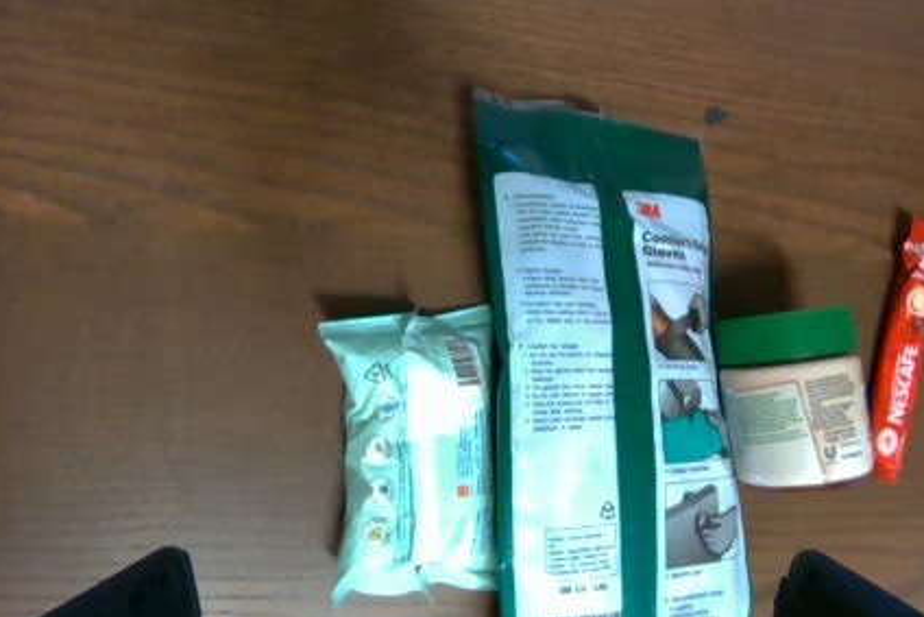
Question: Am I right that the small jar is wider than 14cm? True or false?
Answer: False

